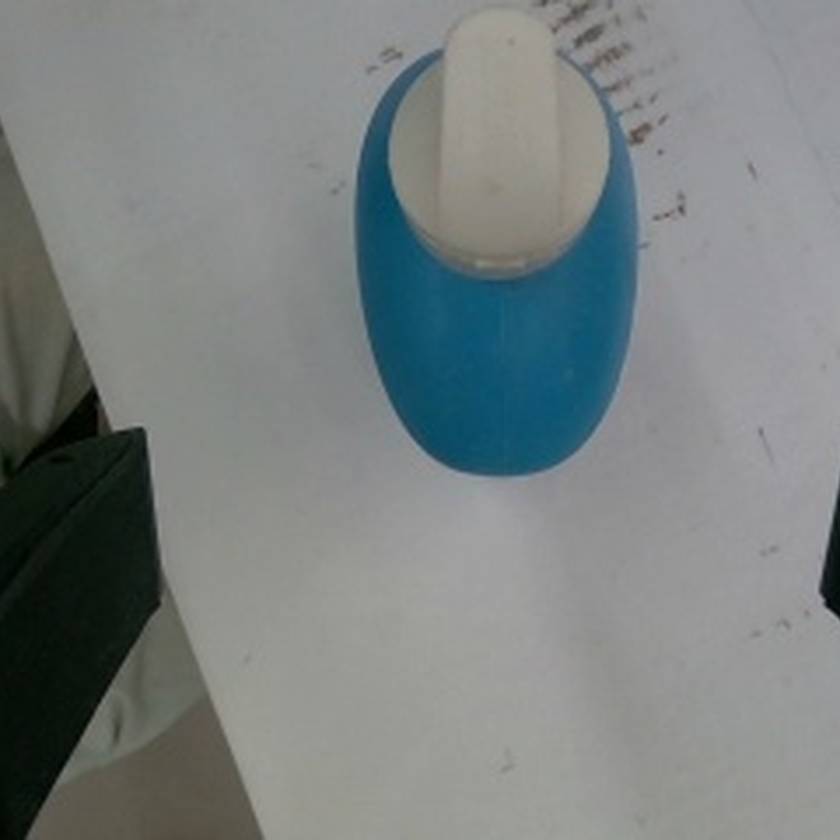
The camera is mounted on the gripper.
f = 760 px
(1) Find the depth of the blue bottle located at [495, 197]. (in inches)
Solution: The distance between the lens and the blue bottle located at [495, 197] is 4 inches.
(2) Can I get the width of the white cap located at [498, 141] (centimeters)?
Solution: A grasp on the white cap located at [498, 141] requires a jaw opening of about 3 centimeters.
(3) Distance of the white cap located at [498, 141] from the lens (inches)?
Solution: The camera sees the white cap located at [498, 141] at a depth of 4 inches.
